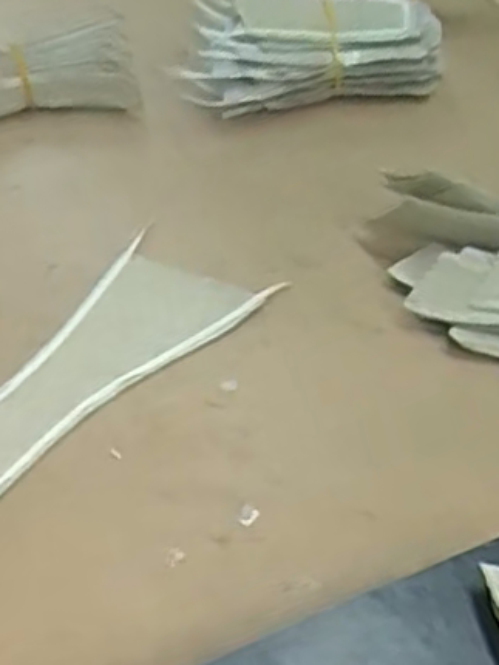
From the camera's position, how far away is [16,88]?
441 mm

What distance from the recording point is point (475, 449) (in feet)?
1.12

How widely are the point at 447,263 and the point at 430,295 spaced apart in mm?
17

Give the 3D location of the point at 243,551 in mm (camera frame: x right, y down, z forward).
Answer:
(-2, 73, 313)

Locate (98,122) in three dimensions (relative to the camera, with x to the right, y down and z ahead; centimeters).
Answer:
(-7.3, -10.1, 45.2)

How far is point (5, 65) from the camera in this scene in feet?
1.45

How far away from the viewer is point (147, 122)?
0.45m

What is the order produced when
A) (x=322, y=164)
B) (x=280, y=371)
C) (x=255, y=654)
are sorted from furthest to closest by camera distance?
1. (x=322, y=164)
2. (x=280, y=371)
3. (x=255, y=654)

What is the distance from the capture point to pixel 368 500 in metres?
0.33

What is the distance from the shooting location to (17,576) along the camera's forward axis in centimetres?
30.2

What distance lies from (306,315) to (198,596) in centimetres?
12.7

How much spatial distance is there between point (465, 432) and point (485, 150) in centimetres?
16.7

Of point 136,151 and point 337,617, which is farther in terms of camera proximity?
point 136,151

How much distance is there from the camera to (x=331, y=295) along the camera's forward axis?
38.7cm

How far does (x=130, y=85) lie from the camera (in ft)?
1.46

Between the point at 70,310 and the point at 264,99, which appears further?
the point at 264,99

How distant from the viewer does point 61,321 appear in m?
0.38

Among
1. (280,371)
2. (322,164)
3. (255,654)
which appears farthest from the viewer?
(322,164)

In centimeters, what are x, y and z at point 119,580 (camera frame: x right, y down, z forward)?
(-4.2, 8.1, 30.2)

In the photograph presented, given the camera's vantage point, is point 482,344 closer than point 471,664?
No

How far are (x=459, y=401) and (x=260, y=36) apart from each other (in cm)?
19.8

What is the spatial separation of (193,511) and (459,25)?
0.997 feet

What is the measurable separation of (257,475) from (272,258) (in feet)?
0.34
